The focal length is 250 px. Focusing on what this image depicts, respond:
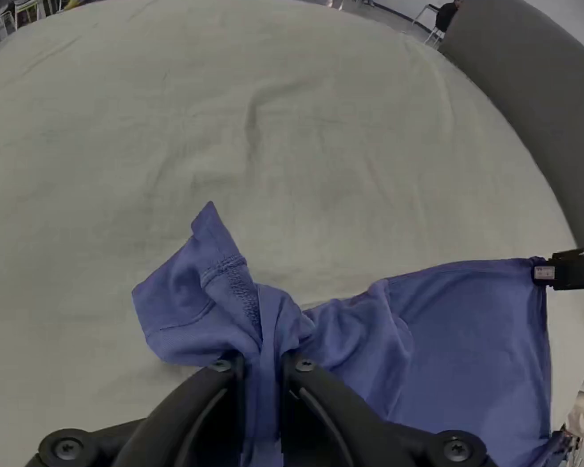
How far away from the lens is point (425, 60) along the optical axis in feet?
2.304

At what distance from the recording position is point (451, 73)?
2.450 ft

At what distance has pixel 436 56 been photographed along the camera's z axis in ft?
2.705

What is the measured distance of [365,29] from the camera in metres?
0.680
